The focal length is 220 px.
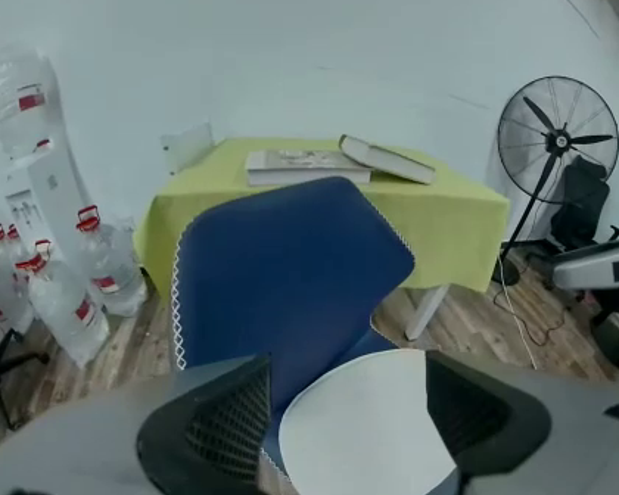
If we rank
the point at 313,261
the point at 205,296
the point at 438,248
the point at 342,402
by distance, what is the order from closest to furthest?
the point at 205,296
the point at 313,261
the point at 342,402
the point at 438,248

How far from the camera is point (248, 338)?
267 mm

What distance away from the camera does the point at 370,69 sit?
818 millimetres

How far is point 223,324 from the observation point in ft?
0.804

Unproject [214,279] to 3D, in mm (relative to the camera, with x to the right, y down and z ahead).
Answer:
(-105, 35, 243)

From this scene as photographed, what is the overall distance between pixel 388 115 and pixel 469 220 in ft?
2.349

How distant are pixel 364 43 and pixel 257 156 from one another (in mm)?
796

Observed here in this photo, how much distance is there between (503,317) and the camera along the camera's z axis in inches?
41.00

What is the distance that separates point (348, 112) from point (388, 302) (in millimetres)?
1048

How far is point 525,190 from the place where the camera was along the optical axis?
1.009m

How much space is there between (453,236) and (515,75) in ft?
4.240

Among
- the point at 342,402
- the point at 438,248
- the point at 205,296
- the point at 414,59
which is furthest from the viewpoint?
the point at 414,59

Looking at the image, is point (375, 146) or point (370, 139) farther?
point (370, 139)

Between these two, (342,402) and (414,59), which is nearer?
(342,402)

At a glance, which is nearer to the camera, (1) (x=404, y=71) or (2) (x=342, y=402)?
(2) (x=342, y=402)

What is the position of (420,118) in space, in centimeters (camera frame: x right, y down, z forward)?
(55.4, -67.9, 95.7)

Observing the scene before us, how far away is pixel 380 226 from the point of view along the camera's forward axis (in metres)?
0.396

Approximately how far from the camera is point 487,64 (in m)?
0.754

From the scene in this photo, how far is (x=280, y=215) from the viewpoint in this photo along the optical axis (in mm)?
292

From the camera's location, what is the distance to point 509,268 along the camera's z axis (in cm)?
136.3

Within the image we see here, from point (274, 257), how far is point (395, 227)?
0.360 m

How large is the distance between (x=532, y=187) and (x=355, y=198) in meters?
1.562

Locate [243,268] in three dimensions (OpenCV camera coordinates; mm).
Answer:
(-77, 25, 262)
